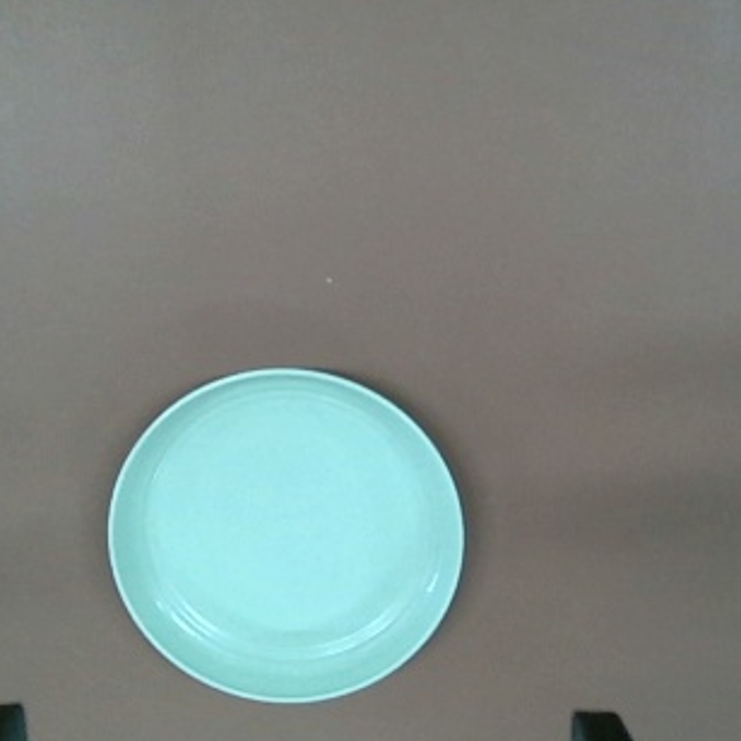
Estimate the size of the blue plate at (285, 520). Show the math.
Physical size: about 19.8 cm
Opposite edges: (109, 535), (463, 535)
Apparent size = 463 - 109 = 354 px
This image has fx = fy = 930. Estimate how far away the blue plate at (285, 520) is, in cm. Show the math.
Depth = focal length * physical size / apparent size = 930 * 19.8 / 354 = 52.0 cm
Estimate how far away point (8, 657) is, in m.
0.565
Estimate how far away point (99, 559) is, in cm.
55.0
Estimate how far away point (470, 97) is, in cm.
48.8
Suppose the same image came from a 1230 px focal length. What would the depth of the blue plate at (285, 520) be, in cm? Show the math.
Depth = focal length * physical size / apparent size = 1230 * 19.8 / 354 = 68.8 cm
